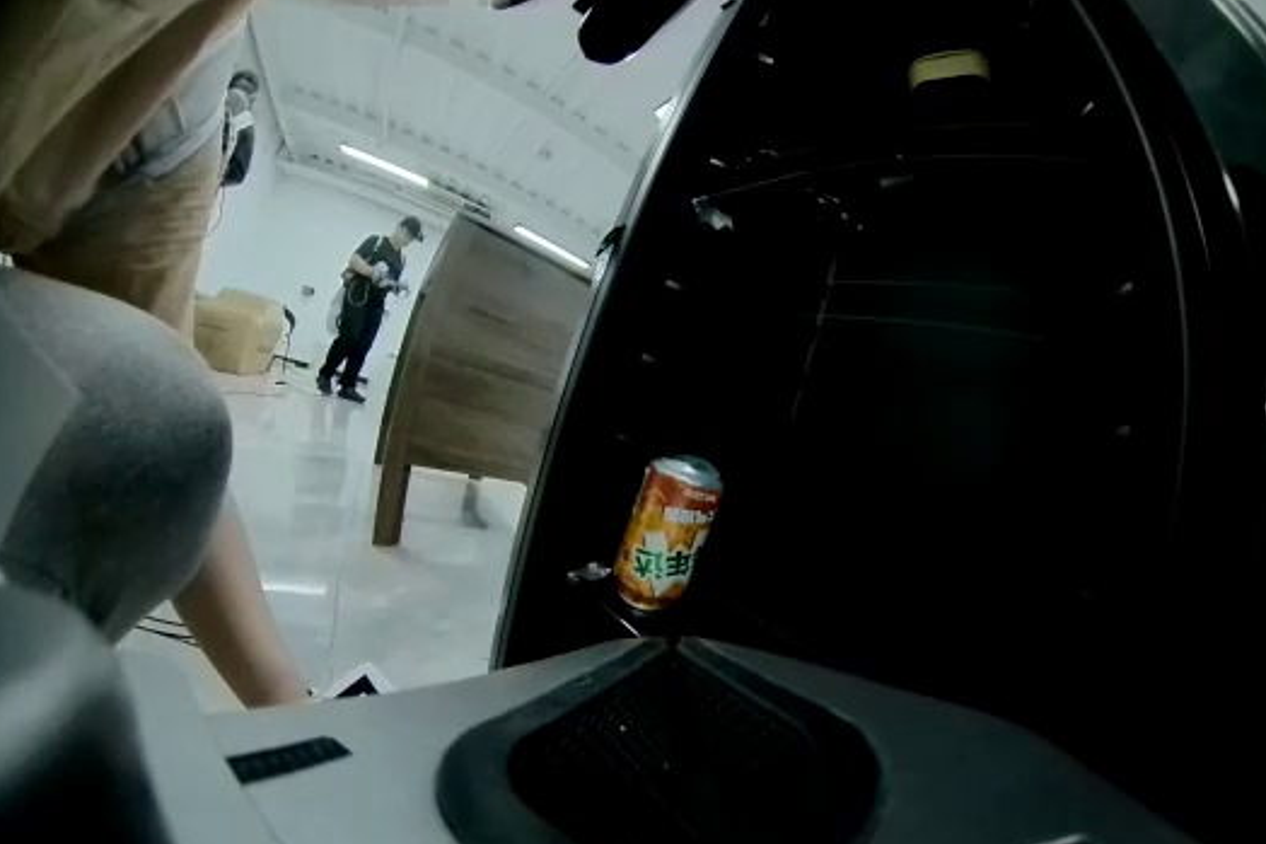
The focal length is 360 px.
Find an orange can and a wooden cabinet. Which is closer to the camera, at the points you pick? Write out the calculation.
Orange can: at (670, 535), depth ≈ 25.7 cm
Wooden cabinet: at (474, 392), depth ≈ 77.6 cm
Comparison: 25.7 < 77.6
Closer: orange can
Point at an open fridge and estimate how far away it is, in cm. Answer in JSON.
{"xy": [996, 402], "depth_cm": 29.5}
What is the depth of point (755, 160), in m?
0.28
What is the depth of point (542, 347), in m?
0.86
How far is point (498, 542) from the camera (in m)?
1.00
